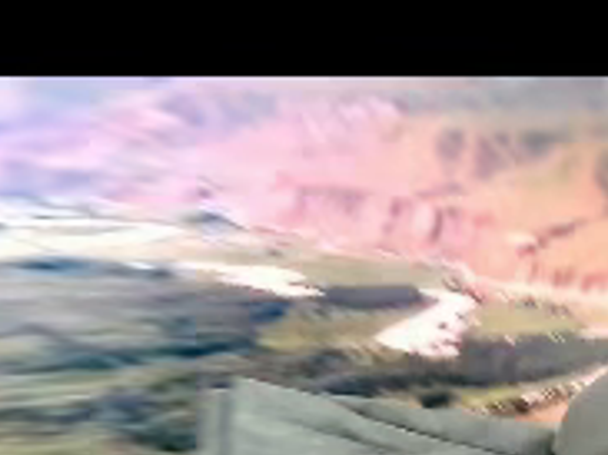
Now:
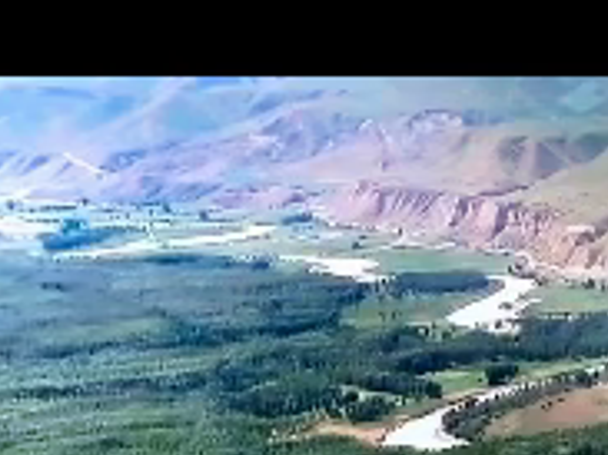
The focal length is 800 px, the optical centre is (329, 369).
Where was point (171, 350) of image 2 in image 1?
[54, 374]
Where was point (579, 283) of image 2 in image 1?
[520, 301]
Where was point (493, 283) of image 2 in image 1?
[427, 300]
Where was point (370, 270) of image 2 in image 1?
[291, 283]
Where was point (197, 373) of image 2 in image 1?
[89, 402]
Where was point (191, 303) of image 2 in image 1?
[75, 319]
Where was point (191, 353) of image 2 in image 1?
[79, 378]
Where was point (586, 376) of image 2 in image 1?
[523, 405]
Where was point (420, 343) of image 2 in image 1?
[347, 367]
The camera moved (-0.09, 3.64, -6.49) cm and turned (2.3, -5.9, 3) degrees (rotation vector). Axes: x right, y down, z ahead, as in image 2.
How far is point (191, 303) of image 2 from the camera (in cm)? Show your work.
Same point in image 1: (75, 319)
Lens distortion: small
Without the rotation = (75, 319) rotated by (-2.3, 5.9, -3) degrees = (162, 363)
Disparity in y = 363 - 303 = 60 px
Pixels from centre = 363 - 369 = -6 px
Depth = (focal length · move down - pixels from centre · move ahead) / disparity = (800 · 3.64 - (-6) · (-6.49)) / 60 = (2912 - 38.94) / 60 = 2873.06 / 60 = 47.9 cm
